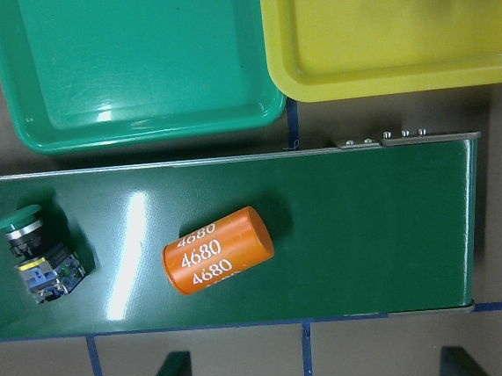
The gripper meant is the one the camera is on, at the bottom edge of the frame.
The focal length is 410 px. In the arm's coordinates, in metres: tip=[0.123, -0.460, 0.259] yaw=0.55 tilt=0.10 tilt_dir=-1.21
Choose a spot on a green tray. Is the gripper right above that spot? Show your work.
Green tray: at (370, 224)
Where the gripper would land: (301, 231)
Error right in the picture ≈ 0.059 m
Error up in the picture ≈ 0.005 m
Picture right, in the arm's axes = (cos(yaw), sin(yaw)) = (cos(0.55), sin(0.55)) = (0.853, 0.523)
Picture up, in the arm's axes = (-sin(yaw), cos(yaw)) = (-0.523, 0.853)
Move = error right × picture right + error up × picture up = 0.059 × (0.853, 0.523) + 0.005 × (-0.523, 0.853) = (0.048, 0.035) m
New position = tip + move = (0.123, -0.460) + (0.048, 0.035) = (0.171, -0.425) m
Length of the move = √(0.048² + 0.035²) = 0.059 m
Lined up (within 0.02 m)? 0.059 ≥ 0.02, so no
